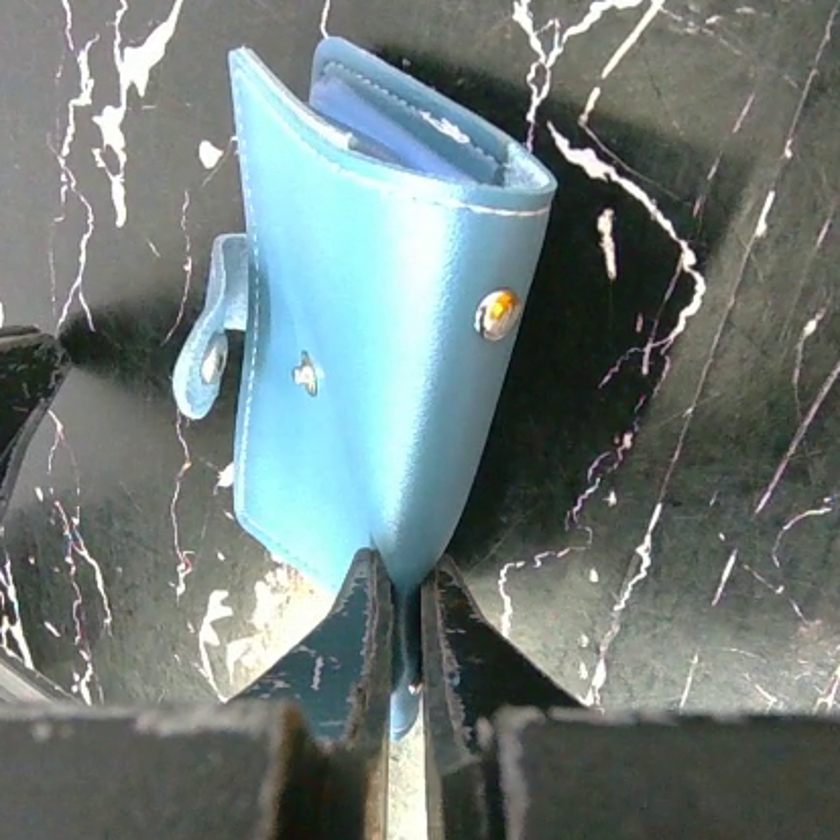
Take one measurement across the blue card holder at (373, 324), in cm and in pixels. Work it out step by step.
Real size ≈ 10.1 cm
Edge pixels: (283, 561), (404, 73)
Apparent size = √((404 - 283)² + (561 - 73)²) = 503 px
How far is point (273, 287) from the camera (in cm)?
14.6
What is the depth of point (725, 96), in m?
0.117
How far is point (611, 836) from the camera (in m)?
0.033
